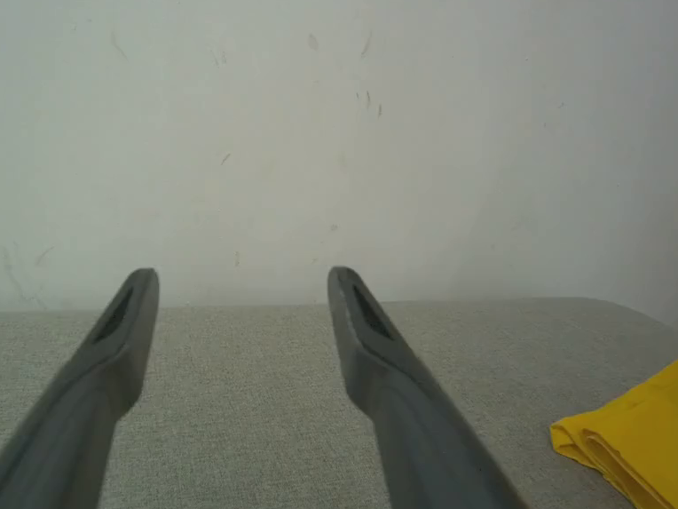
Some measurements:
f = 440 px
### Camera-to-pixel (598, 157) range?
It's roughly 67.5 cm from the lens.

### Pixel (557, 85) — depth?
It's about 59.1 cm away.

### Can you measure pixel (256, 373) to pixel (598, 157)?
Straight line: 60.0 cm.

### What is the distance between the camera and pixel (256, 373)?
31.0 cm, roughly.

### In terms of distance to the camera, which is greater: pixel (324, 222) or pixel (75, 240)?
That's pixel (324, 222).

